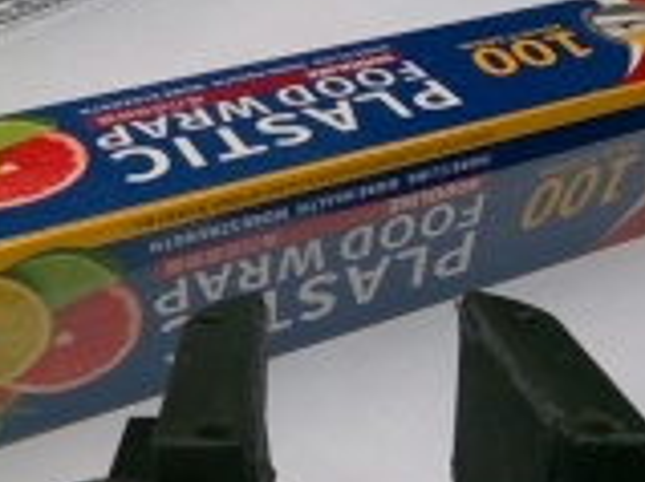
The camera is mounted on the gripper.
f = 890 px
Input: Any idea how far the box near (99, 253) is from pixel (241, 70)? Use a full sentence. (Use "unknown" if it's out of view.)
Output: A string stretched from the box near (99, 253) to pixel (241, 70) would measure 0.072m.
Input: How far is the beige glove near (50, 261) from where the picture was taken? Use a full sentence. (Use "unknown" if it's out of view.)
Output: unknown
